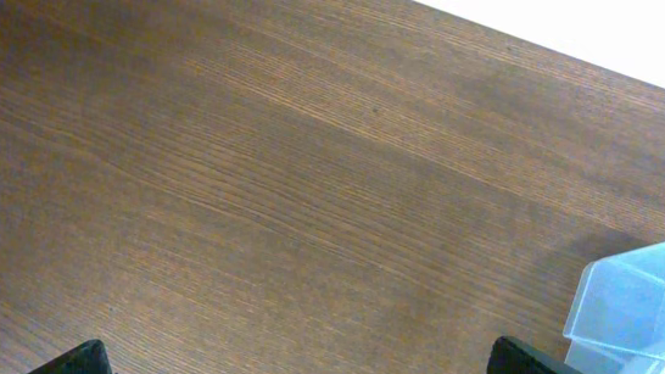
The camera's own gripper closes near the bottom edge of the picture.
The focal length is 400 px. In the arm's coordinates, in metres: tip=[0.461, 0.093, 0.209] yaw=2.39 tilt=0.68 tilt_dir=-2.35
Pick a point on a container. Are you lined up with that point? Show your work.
Container: pixel (629, 323)
Where the gripper would land if lowered straight down: (296, 326)
Error right in the picture ≈ 0.261 m
Error up in the picture ≈ 0.005 m
Picture right, in the arm's axes = (cos(yaw), sin(yaw)) = (cos(2.39), sin(2.39)) = (-0.731, 0.683)
Picture up, in the arm's axes = (-sin(yaw), cos(yaw)) = (-0.683, -0.731)
Move = error right * picture right + error up * picture up = 0.261 * (-0.731, 0.683) + 0.005 * (-0.683, -0.731) = (-0.194, 0.175) m
Target = tip + move = (0.461, 0.093) + (-0.194, 0.175) = (0.267, 0.268) m
Length of the move = sqrt((-0.194)^2 + 0.175^2) = 0.261 m
Lined up (within 0.02 m)? 0.261 >= 0.02, so no
